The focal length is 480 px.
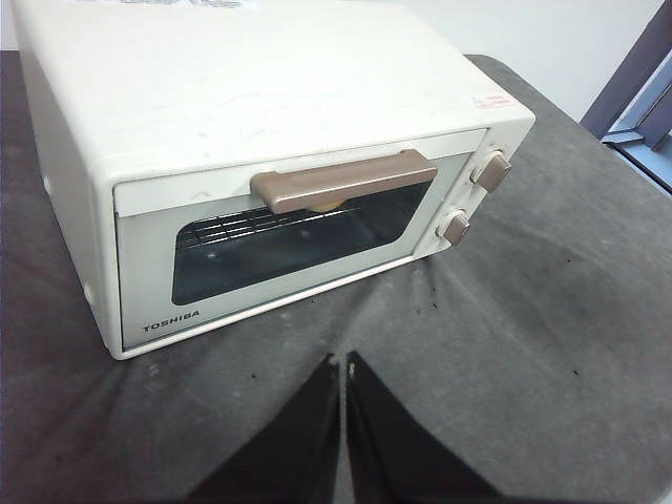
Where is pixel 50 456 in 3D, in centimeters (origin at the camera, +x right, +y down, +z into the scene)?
(-19.7, 13.7, 32.1)

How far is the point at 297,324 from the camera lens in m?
0.450

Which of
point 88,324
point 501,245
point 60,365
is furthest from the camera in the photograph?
point 501,245

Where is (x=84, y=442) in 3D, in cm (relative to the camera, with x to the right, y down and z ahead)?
(-18.0, 13.2, 33.3)

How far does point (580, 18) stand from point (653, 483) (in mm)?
1164

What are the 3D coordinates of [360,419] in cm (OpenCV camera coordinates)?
(0.3, 3.0, 8.6)

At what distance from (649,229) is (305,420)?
2.805ft

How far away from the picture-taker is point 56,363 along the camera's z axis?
0.363 metres

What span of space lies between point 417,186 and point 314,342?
171mm

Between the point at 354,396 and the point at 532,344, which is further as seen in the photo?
the point at 532,344

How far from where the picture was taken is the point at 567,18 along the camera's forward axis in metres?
1.188

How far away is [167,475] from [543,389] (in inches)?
14.12

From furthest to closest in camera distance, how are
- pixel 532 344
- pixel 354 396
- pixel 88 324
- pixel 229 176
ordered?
pixel 532 344, pixel 88 324, pixel 229 176, pixel 354 396

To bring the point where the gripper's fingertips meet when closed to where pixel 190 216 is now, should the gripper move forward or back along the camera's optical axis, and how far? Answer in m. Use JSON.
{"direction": "forward", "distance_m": 0.145}

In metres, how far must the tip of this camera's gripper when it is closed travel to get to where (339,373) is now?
0.029

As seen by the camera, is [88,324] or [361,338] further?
[361,338]

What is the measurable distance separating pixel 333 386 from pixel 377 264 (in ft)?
1.281

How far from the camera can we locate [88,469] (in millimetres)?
322

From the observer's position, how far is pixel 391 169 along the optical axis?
322 millimetres

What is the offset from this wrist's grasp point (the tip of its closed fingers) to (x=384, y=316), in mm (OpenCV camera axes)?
(42, 39, 355)

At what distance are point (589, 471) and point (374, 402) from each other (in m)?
0.443

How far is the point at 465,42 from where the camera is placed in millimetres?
1050

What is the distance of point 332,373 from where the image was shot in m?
0.104

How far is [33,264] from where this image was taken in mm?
413

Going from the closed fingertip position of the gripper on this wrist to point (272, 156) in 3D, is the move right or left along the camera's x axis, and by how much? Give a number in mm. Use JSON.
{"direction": "left", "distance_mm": 41}

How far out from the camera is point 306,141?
11.47 inches

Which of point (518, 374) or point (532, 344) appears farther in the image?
point (532, 344)
